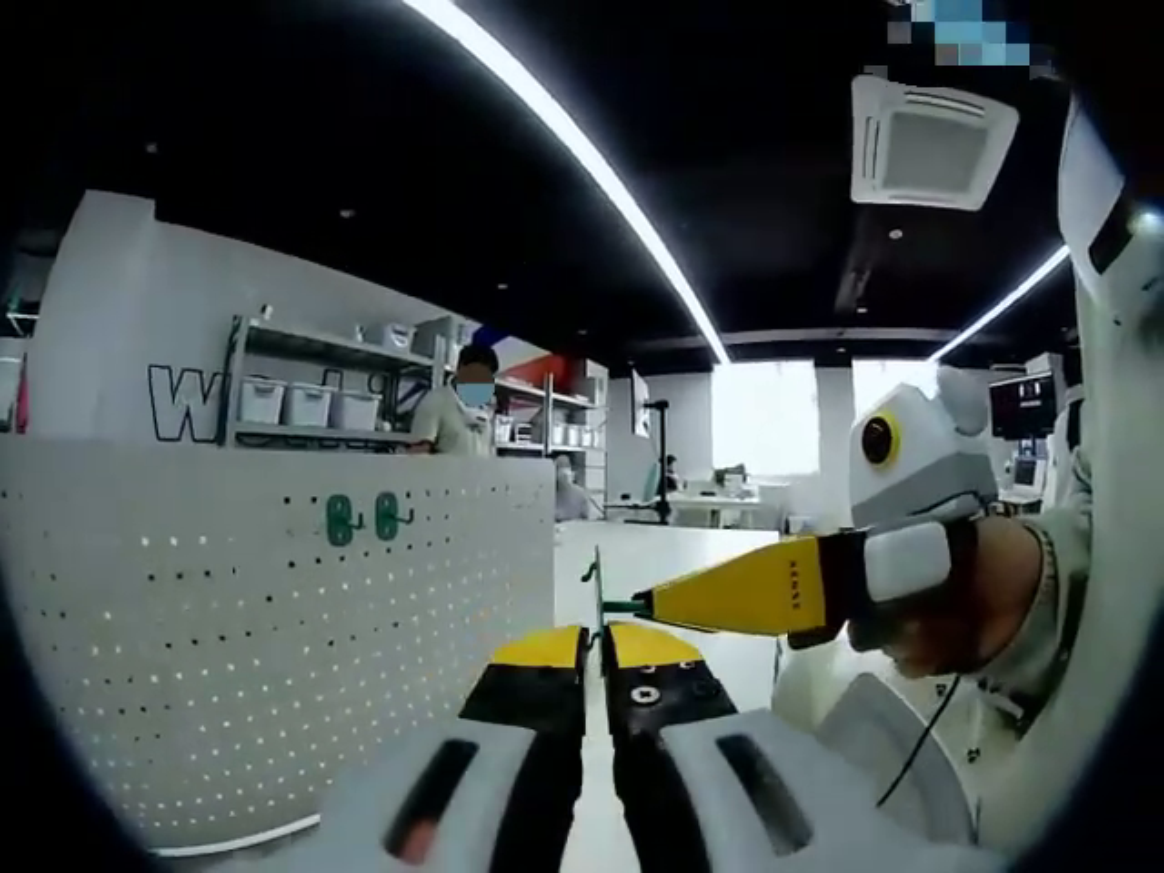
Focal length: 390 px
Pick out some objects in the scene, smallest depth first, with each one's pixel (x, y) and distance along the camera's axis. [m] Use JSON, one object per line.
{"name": "white desk", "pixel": [635, 559], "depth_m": 1.388}
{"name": "white storage bin", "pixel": [306, 404], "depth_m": 1.773}
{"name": "white storage bin", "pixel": [350, 410], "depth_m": 2.090}
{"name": "black monitor", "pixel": [641, 415], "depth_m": 2.298}
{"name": "metal shelving unit", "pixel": [355, 359], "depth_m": 2.422}
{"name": "white storage bin", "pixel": [399, 337], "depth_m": 2.536}
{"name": "white desk", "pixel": [713, 504], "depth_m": 3.386}

